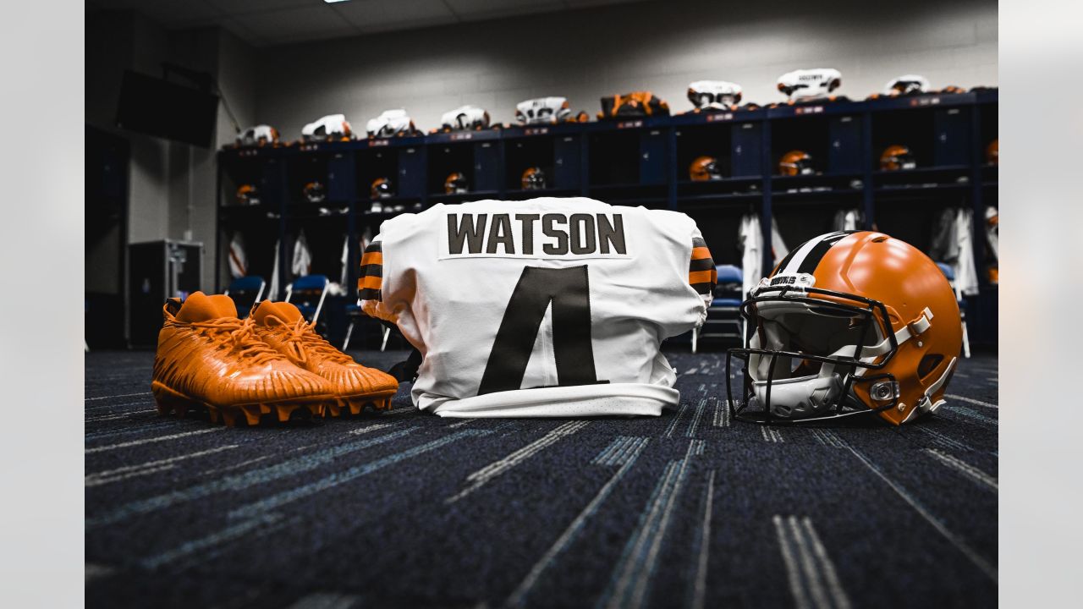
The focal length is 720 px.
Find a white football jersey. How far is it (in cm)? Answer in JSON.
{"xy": [540, 304], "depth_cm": 101.3}
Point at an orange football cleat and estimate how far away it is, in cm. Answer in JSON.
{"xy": [228, 367], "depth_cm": 93.3}
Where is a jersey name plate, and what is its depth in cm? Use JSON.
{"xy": [534, 235], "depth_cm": 104.9}
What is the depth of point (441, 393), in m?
1.05
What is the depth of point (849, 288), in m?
0.91
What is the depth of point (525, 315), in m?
1.01
